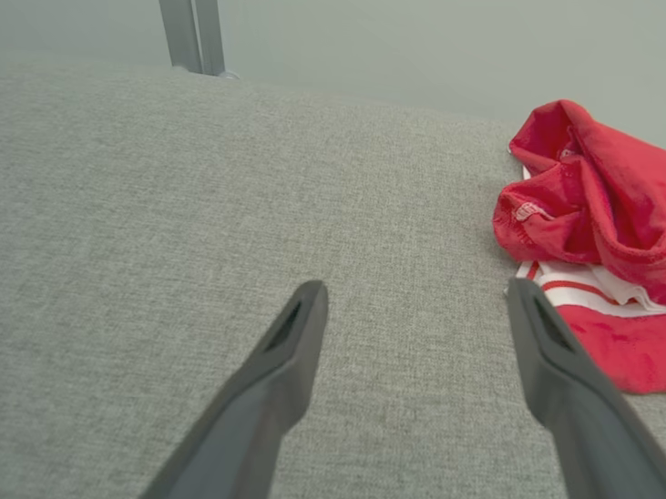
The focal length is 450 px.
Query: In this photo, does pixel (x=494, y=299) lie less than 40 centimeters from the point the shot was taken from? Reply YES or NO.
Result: YES
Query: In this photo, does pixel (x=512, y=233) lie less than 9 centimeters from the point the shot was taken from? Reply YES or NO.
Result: NO
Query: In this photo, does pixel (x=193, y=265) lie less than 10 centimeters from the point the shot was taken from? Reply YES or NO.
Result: NO
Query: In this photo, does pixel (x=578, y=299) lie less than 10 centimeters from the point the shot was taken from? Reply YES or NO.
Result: NO
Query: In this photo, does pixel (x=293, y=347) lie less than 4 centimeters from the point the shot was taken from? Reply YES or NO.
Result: NO
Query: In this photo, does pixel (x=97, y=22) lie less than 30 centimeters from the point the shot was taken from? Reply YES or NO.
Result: NO
